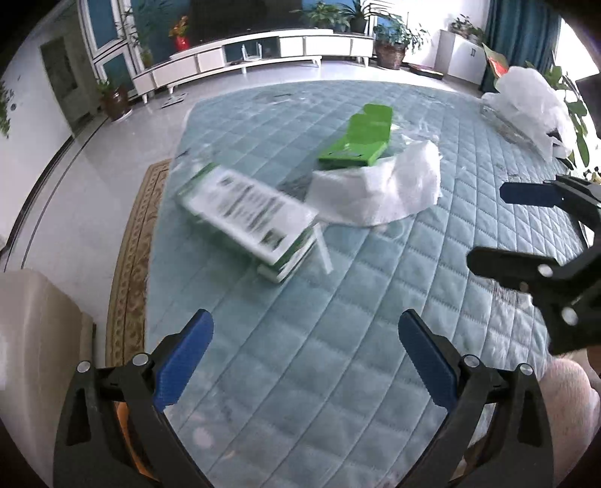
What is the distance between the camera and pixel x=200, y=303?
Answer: around 0.177 metres
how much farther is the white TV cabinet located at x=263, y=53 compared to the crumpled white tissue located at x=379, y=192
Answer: around 1.550 metres
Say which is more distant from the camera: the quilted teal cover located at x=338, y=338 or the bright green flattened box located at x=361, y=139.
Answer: the bright green flattened box
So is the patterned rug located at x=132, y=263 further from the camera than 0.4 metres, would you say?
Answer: yes
